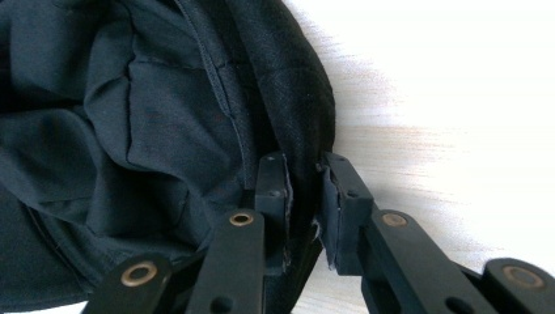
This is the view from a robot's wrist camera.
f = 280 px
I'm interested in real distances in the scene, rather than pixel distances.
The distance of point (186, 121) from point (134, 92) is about 2.8 centimetres.
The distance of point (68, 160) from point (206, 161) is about 10.4 centimetres.
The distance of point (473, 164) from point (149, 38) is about 14.9 centimetres.
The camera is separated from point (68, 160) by 15.5 centimetres.
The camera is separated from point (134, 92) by 12.4 centimetres.
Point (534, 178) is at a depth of 11.6 centimetres.
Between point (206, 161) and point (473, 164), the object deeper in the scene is point (473, 164).
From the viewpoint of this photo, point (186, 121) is 12.1 centimetres away.
